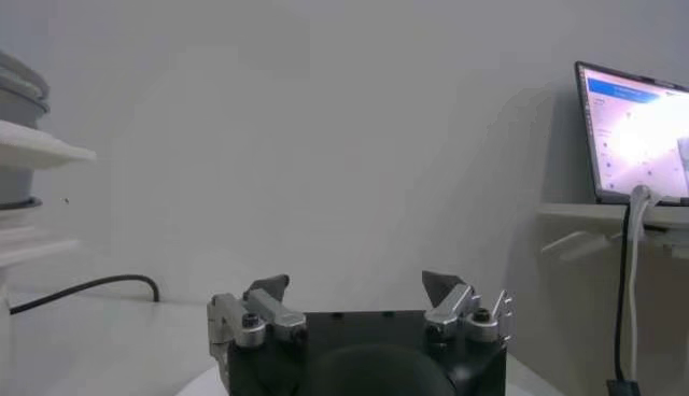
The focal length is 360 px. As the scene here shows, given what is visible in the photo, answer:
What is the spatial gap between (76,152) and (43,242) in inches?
2.23

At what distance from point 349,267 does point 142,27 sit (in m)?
0.470

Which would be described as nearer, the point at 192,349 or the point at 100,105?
the point at 192,349

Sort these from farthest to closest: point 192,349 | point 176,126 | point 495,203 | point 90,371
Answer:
point 495,203
point 176,126
point 192,349
point 90,371

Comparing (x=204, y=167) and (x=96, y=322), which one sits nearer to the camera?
(x=96, y=322)

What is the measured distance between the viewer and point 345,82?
565 millimetres

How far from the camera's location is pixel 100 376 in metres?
0.309

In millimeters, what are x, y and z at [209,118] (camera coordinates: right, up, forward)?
(-205, 127, 526)

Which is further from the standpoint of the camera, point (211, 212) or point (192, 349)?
point (211, 212)

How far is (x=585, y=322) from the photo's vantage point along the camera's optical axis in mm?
669

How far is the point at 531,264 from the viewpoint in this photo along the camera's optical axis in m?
0.645

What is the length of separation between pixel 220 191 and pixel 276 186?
8.3cm

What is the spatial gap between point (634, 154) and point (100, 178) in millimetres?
828

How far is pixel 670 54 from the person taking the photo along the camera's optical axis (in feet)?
2.310

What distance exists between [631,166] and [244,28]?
650 millimetres

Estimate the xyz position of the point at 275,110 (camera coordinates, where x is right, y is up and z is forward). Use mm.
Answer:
(-111, 144, 544)

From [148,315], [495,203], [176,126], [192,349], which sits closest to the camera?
[192,349]

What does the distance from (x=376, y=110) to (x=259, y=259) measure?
301 mm

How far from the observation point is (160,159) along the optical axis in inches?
20.23

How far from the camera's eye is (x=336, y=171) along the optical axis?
0.566 metres

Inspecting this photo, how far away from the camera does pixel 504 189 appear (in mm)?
630

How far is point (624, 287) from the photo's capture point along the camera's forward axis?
409mm

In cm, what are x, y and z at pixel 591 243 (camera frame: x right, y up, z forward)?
(37.5, -6.0, 53.8)
